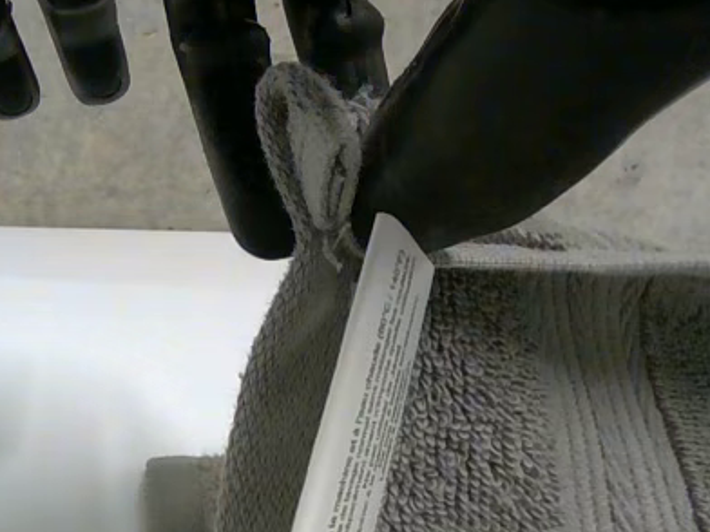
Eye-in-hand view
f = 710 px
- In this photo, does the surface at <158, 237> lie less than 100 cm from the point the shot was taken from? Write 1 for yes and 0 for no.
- 1
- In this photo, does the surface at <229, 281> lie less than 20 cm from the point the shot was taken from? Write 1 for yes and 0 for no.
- 0
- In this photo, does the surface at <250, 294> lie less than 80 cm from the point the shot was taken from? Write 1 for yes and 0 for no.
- 1
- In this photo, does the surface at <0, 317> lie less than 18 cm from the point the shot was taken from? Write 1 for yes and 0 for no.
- 0
